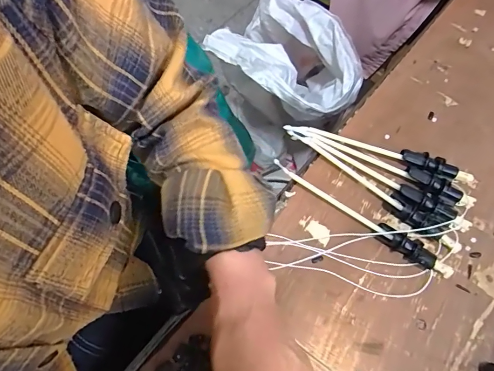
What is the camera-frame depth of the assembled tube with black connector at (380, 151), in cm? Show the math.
Edges: (287, 126), (473, 180)
Real size across the view ≈ 23.2 cm
Apparent size = √((473 − 287)² + (180 − 126)²) = 194 px
Focal length ≈ 370 px
Distance = focal length × real size / apparent size = 370 × 23.2 / 194 = 44.2 cm
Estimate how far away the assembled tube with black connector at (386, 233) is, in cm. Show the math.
Edges: (276, 159), (450, 275)
Real size across the view ≈ 23.1 cm
Apparent size = √((450 − 276)² + (275 − 159)²) = 209 px
Distance = focal length × real size / apparent size = 370 × 23.1 / 209 = 40.9 cm
